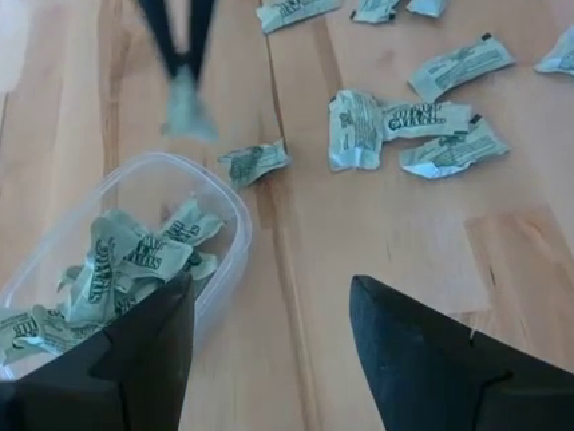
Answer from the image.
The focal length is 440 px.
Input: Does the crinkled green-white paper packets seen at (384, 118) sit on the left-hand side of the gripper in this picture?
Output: no
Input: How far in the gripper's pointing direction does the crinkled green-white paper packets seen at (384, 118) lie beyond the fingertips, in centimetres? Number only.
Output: 17.1
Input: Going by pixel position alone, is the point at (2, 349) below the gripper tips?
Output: yes
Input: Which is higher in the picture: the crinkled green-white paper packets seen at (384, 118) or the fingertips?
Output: the crinkled green-white paper packets seen at (384, 118)
